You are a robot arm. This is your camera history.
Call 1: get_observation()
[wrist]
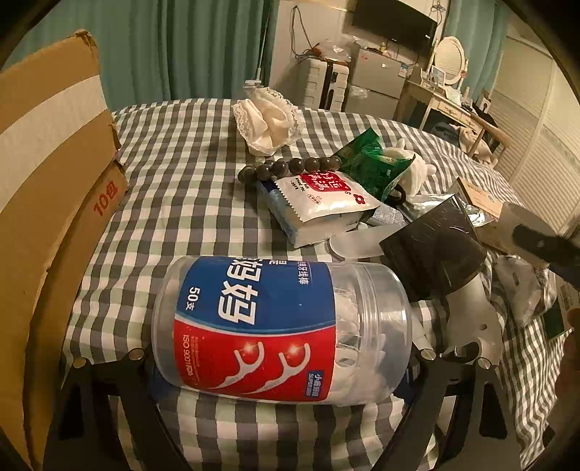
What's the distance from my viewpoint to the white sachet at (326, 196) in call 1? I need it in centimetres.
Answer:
14.4
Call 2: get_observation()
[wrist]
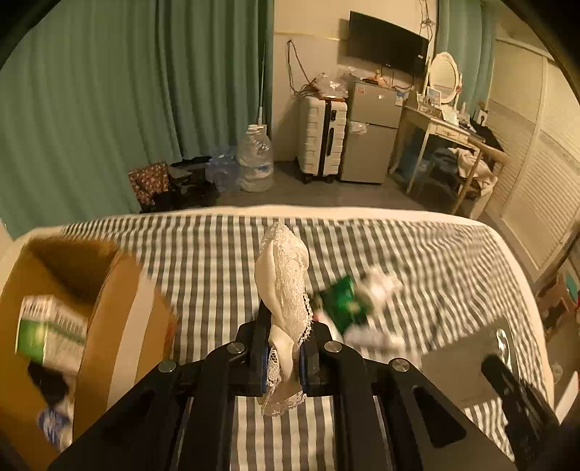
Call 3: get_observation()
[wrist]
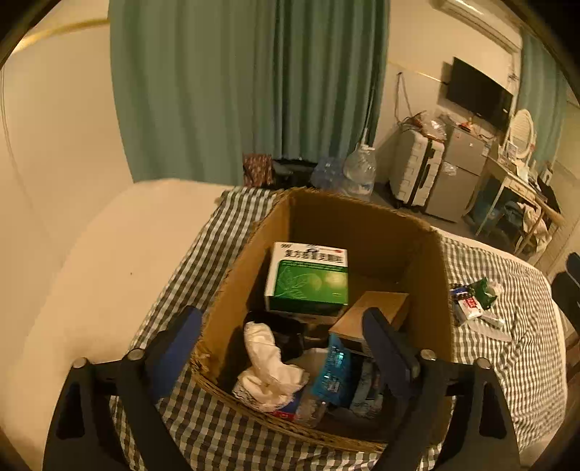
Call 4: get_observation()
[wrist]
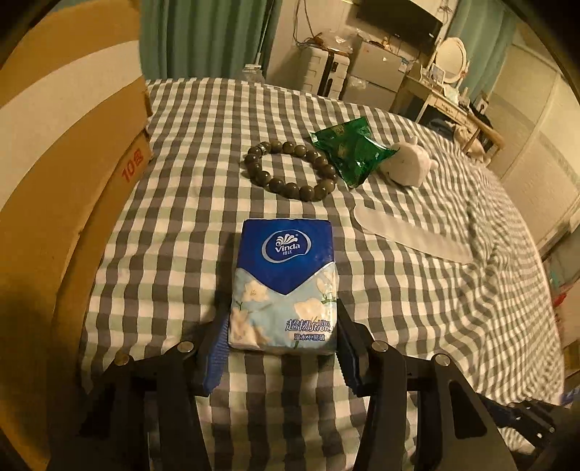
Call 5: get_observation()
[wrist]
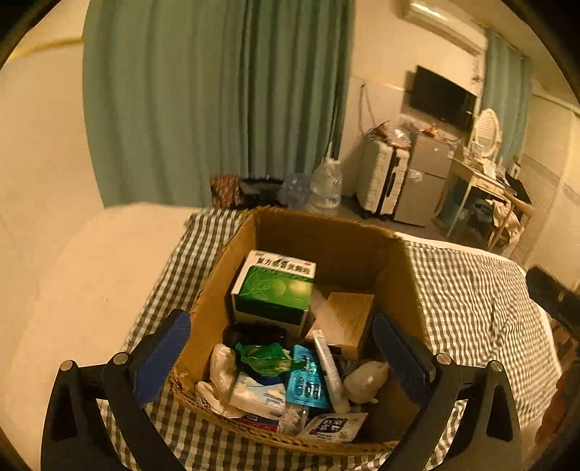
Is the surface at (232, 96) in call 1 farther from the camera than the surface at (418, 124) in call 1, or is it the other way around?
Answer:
surface at (232, 96) in call 1
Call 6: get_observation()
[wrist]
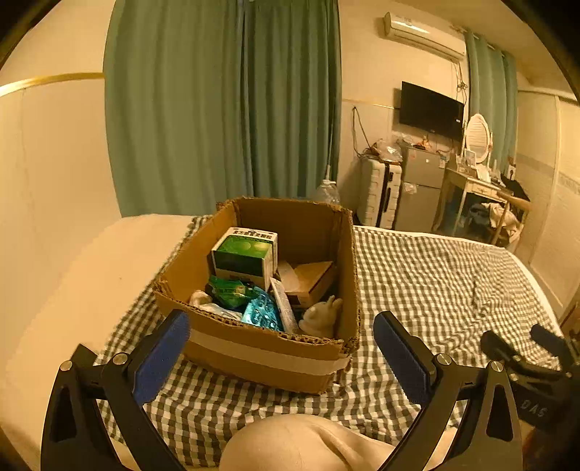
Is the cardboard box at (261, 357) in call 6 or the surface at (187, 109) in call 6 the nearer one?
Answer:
cardboard box at (261, 357) in call 6
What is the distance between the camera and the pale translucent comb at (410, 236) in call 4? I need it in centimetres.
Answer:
17.3
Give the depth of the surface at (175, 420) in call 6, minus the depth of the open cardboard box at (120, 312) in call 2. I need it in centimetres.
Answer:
5.6
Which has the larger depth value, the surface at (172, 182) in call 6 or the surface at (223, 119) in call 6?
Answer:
surface at (223, 119) in call 6
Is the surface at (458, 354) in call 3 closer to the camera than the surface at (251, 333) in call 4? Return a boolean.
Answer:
false
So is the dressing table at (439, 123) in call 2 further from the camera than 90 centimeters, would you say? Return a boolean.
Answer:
true
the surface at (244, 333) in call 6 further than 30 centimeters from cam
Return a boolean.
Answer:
false
